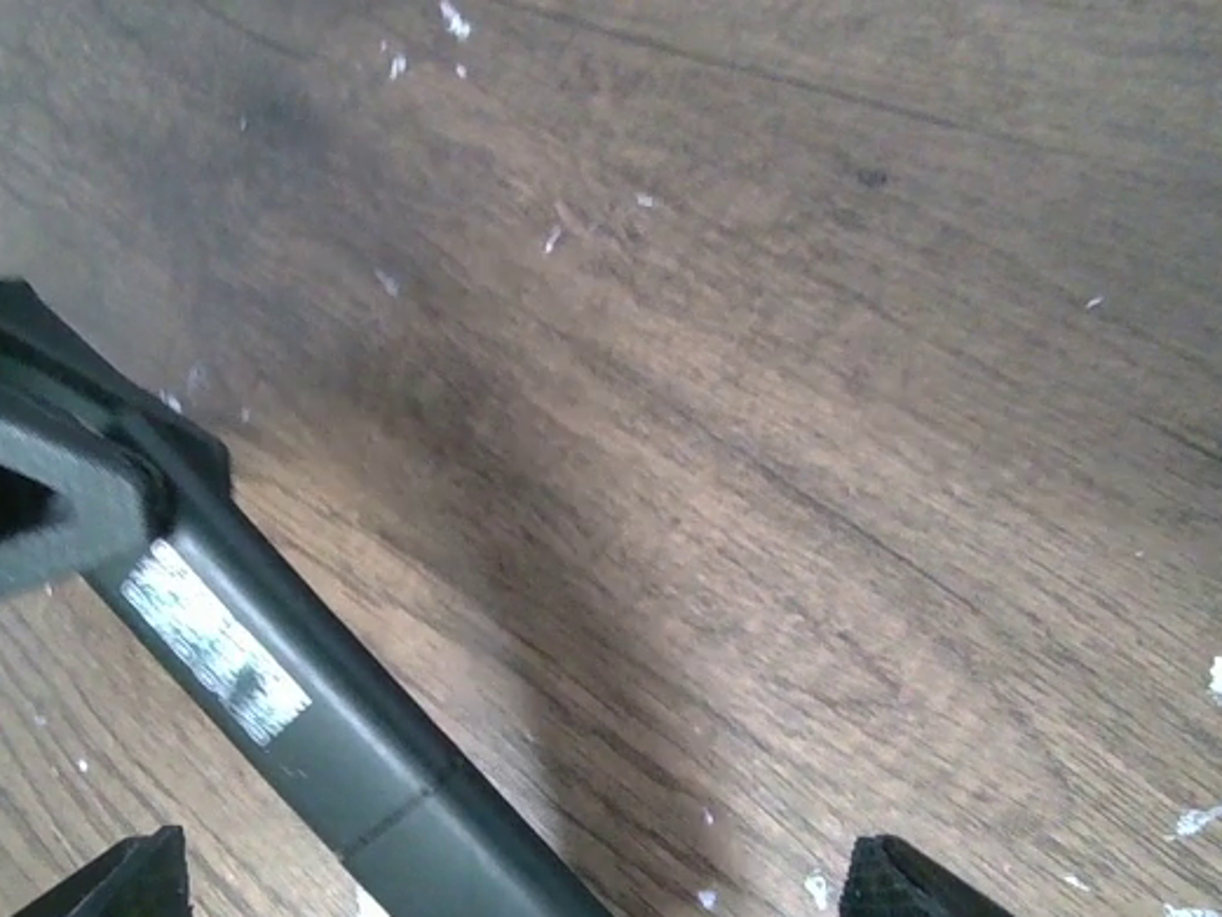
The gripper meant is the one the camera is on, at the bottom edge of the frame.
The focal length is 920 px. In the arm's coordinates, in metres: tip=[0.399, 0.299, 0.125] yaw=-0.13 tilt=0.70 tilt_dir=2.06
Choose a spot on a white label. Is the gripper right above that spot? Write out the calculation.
White label: at (214, 660)
Going straight down, the gripper lands at: (777, 781)
Offset right in the image ≈ -0.091 m
Offset up in the image ≈ 0.025 m
Image right, in the arm's axes = (cos(yaw), sin(yaw)) = (cos(-0.13), sin(-0.13)) = (0.992, -0.130)
Image up, in the arm's axes = (-sin(yaw), cos(yaw)) = (0.130, 0.992)
Move = offset right · image right + offset up · image up = -0.091 · (0.992, -0.130) + 0.025 · (0.130, 0.992) = (-0.087, 0.037) m
New position = tip + move = (0.399, 0.299) + (-0.087, 0.037) = (0.312, 0.336) m
Distance to move = √((-0.087)² + 0.037²) = 0.095 m
Lined up (within 0.02 m)? 0.095 ≥ 0.02, so no
